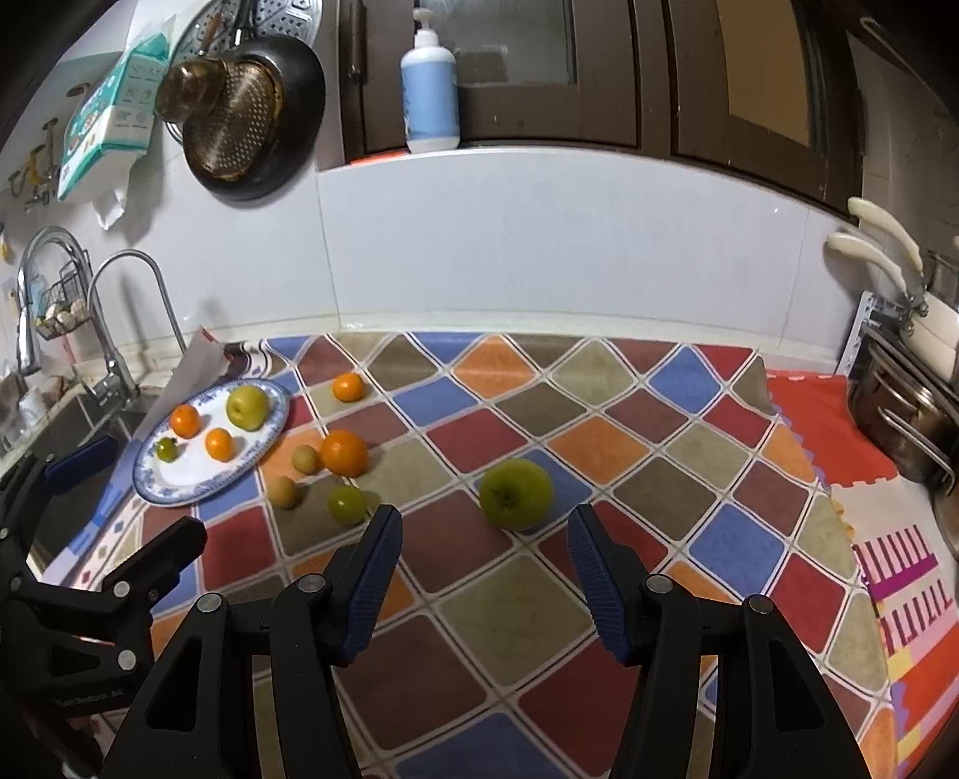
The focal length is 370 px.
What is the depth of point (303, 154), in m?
0.30
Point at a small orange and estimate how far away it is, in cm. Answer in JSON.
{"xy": [344, 453], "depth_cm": 27.5}
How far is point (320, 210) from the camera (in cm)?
35.4
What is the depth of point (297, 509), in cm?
26.4
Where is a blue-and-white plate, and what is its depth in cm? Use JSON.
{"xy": [187, 480], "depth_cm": 28.1}
